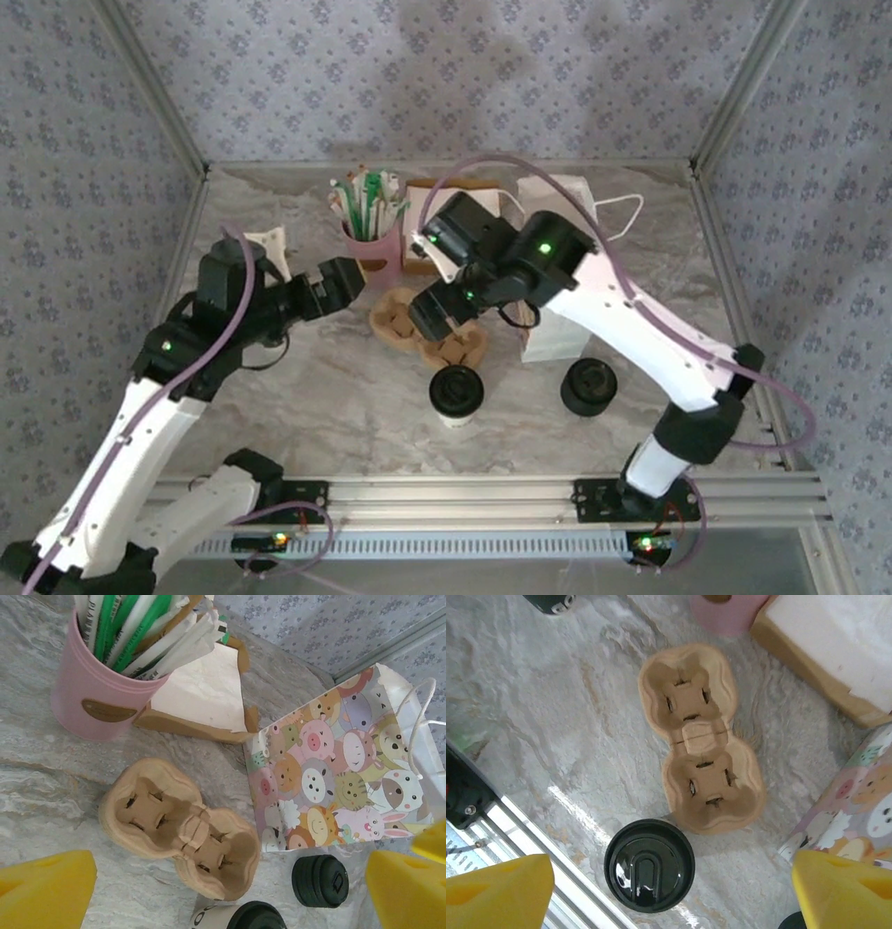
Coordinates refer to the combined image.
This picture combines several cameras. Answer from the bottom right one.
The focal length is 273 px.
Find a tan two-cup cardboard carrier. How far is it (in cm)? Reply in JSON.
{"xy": [700, 755], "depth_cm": 30.5}
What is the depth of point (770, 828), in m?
0.363
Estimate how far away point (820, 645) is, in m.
0.341
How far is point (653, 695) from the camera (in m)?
0.308
